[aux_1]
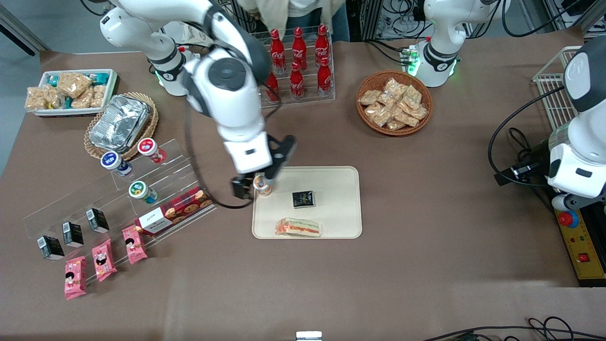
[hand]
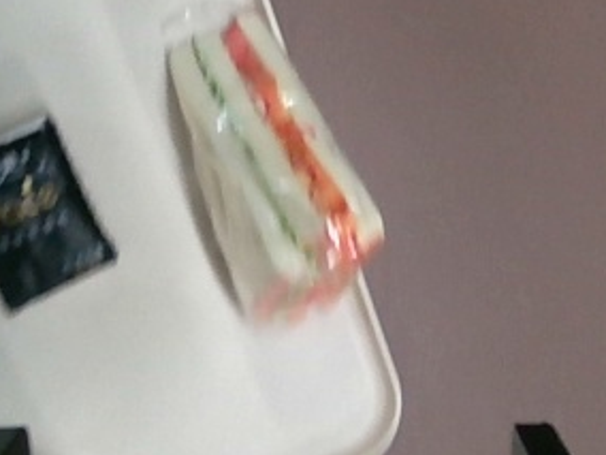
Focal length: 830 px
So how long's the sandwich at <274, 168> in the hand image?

15.0 centimeters

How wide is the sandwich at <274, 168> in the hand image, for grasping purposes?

6.9 centimeters

